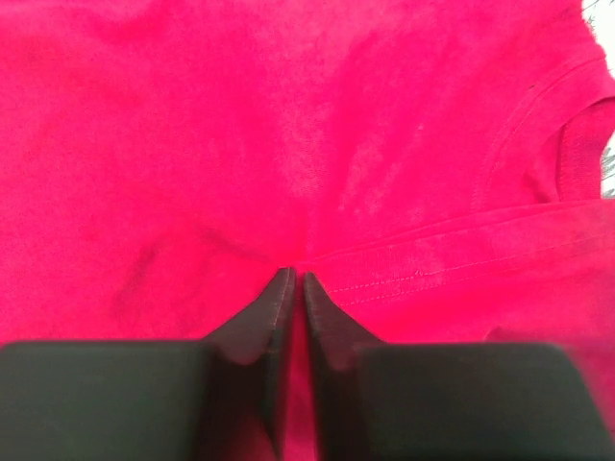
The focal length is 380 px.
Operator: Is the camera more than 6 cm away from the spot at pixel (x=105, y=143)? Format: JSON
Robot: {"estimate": true}
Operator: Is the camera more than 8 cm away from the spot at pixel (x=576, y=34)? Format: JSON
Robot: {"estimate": true}
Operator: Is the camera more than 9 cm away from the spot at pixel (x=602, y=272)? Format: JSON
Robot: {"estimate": true}
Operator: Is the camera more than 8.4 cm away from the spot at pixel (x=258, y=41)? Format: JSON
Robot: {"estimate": true}
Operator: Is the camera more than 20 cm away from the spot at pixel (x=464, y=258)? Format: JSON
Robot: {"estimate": false}
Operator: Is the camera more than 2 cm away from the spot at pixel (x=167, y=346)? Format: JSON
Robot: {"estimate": true}
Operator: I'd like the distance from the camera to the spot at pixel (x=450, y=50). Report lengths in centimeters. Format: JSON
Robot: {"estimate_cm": 17.3}
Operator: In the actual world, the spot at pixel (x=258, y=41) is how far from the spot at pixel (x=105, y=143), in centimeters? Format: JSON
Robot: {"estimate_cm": 7.3}
